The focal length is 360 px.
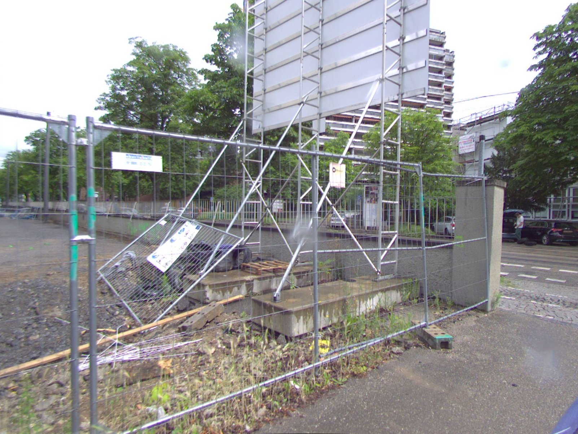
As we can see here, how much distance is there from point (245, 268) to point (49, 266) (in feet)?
18.3

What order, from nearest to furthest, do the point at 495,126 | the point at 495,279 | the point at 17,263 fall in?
the point at 495,279 → the point at 17,263 → the point at 495,126

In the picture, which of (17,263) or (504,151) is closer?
(17,263)

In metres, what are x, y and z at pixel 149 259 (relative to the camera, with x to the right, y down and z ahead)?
(-2.60, 0.77, 6.86)

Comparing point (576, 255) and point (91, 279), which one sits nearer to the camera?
point (91, 279)

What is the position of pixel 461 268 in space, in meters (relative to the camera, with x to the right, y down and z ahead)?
(2.72, 0.77, 5.53)

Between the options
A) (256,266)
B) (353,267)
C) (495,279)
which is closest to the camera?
(256,266)

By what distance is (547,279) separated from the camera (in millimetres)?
9322

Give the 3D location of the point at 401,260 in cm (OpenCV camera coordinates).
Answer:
(207, 77, 652)

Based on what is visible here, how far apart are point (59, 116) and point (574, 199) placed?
38752mm

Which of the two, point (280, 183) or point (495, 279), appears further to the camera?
point (280, 183)

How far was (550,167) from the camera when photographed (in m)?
22.8

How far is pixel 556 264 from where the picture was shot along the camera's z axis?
11649 mm

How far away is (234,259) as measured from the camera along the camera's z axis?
8078 mm

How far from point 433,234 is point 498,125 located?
122 feet

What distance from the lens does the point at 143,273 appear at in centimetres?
753

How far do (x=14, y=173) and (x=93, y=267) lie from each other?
77.7m

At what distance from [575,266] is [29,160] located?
56660 mm

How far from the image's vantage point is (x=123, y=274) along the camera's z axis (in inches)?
284

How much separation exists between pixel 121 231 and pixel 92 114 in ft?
60.2

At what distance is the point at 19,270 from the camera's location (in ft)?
27.7

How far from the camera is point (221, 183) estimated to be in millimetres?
64974

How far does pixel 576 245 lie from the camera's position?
1902 centimetres
